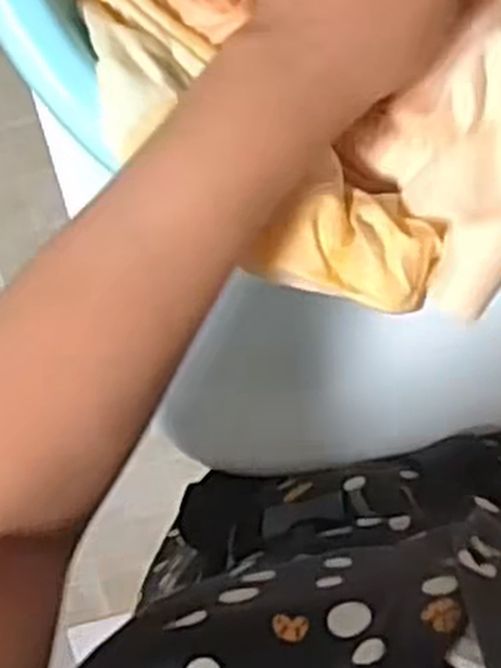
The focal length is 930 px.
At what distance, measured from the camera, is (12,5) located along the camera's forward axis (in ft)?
1.163

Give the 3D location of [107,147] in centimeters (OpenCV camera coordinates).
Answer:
(-5.5, -7.3, 36.7)

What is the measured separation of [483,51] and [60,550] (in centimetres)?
24.3

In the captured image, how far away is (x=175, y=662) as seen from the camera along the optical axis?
0.230m

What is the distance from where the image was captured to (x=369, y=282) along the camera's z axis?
0.357 meters

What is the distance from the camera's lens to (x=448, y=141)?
1.177 ft

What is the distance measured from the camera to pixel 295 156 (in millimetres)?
324

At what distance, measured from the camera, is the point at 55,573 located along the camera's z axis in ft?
1.105

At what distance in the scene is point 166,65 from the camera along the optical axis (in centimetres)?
36.4

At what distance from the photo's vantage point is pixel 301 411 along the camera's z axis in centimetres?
51.7

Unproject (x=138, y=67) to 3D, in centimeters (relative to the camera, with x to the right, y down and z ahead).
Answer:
(-4.2, -10.3, 35.8)

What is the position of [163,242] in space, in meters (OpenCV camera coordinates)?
(-0.028, -0.031, 0.315)

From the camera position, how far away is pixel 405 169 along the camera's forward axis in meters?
0.381
